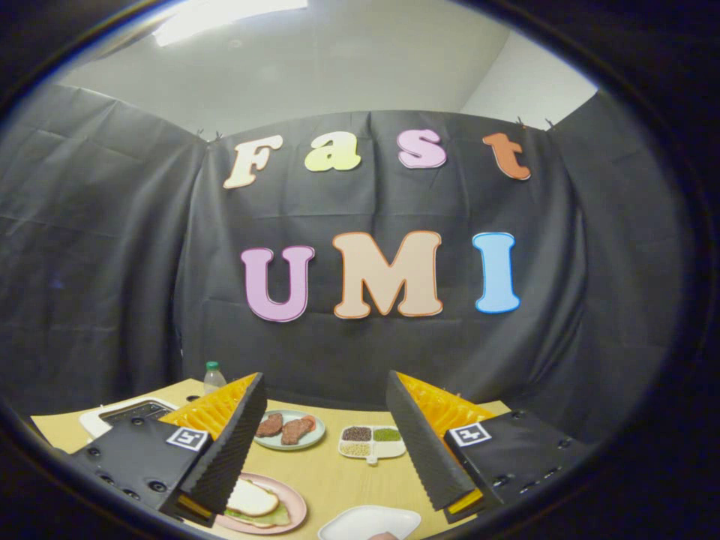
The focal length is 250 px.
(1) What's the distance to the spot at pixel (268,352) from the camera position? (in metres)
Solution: Approximately 0.797m.
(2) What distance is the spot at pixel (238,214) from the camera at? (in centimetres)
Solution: Approximately 91.8cm.
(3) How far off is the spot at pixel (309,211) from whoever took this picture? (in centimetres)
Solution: Approximately 87.8cm.
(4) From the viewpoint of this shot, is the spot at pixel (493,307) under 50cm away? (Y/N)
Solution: N.
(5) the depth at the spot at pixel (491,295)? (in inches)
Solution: Approximately 29.4in.
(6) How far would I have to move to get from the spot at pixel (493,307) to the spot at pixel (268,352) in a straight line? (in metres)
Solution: Approximately 0.813m.
